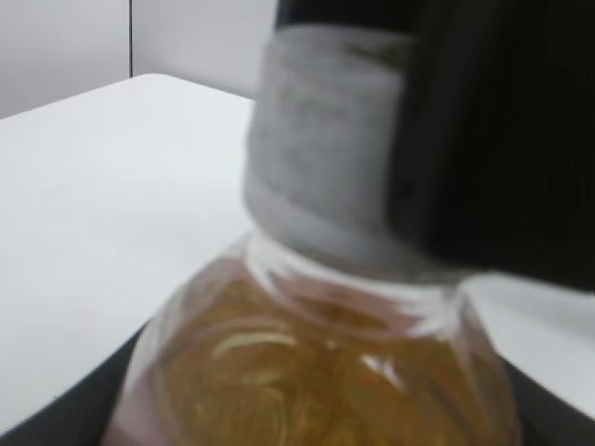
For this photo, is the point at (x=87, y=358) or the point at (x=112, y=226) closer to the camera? point at (x=87, y=358)
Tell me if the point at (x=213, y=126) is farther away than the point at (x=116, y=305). Yes.
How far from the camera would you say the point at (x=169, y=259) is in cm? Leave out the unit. 33.5
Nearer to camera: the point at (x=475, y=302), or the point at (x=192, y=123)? point at (x=475, y=302)
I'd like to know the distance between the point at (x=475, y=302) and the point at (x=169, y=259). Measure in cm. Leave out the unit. 20.9
